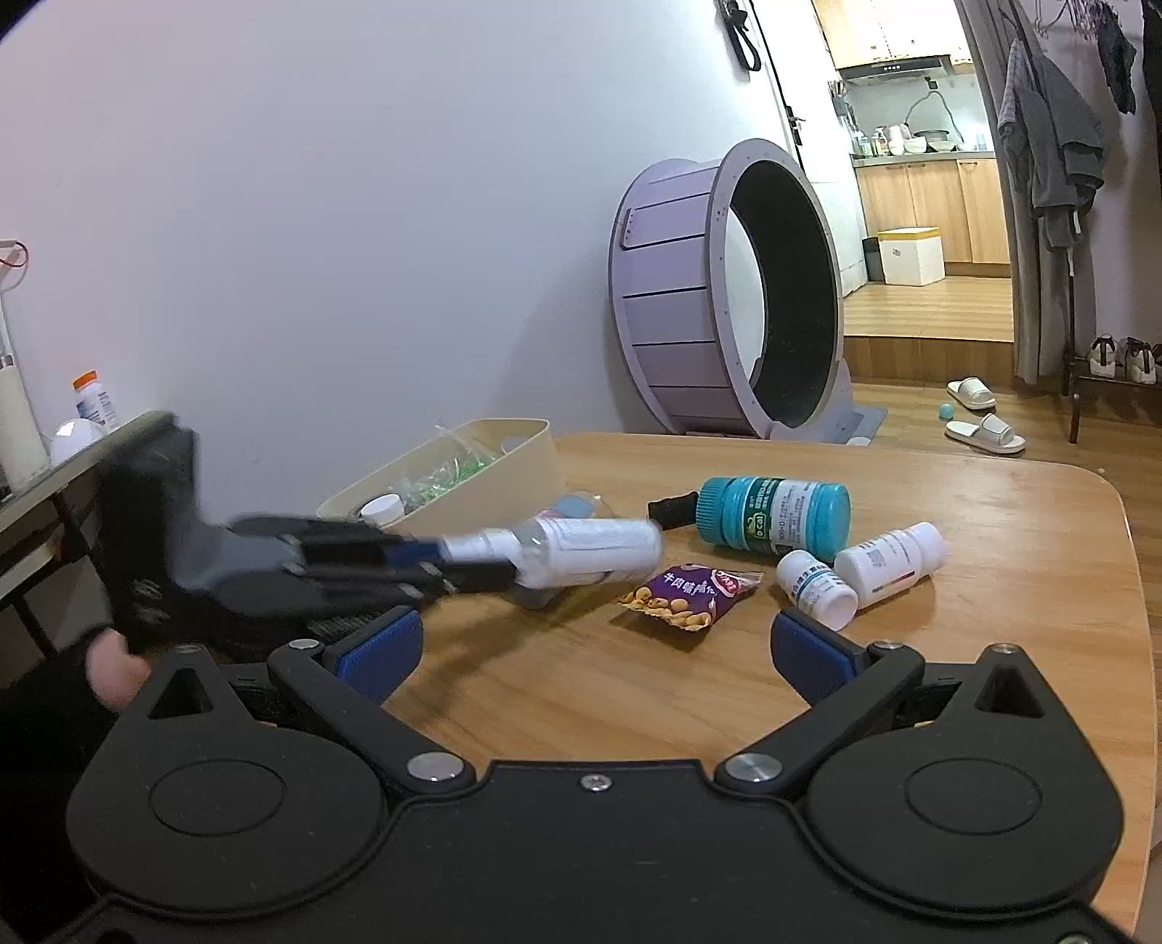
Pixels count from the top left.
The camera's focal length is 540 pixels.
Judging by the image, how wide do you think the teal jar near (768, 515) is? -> Approximately 44 millimetres.
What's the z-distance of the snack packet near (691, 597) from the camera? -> Approximately 289 millimetres.
